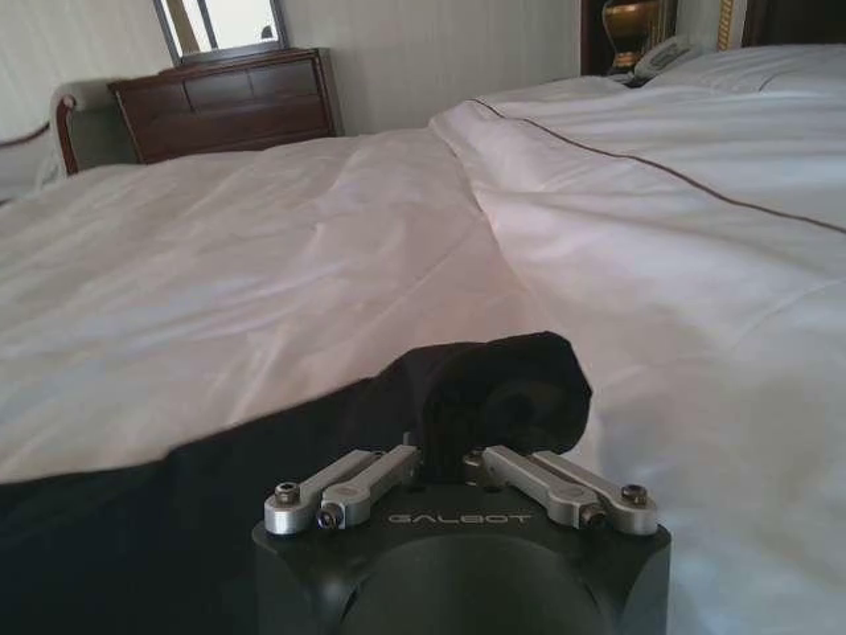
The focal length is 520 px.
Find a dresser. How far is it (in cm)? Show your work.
Position in the image: (257, 102)
Edge pixels: (126, 122), (332, 90)
Span in pixels = √((332 − 126)² + (122 − 90)²) = 208 px
True span ≈ 116.5 cm
Depth = focal length × true span / span in pixels = 520 × 116.5 / 208 = 291.2 cm
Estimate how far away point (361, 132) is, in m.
3.393
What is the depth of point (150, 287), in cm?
61.8
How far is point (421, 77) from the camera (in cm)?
326.8
